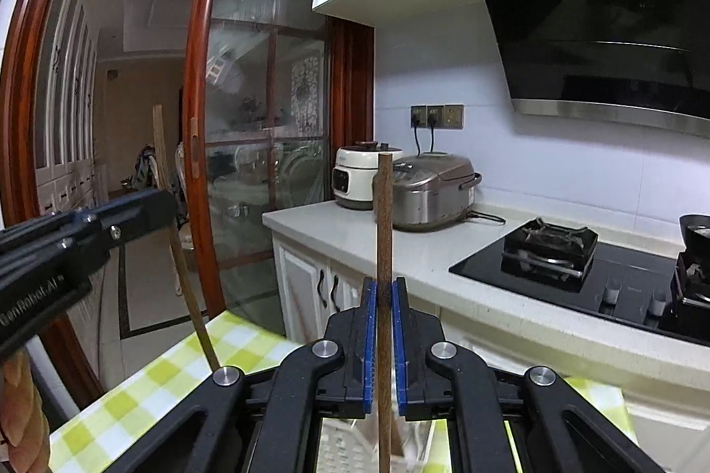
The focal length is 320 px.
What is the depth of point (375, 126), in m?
1.49
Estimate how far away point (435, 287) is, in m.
0.60
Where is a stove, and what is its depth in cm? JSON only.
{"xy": [555, 265], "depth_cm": 63.6}
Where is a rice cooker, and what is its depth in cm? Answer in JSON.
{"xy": [356, 164], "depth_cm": 114.4}
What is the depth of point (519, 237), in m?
0.71
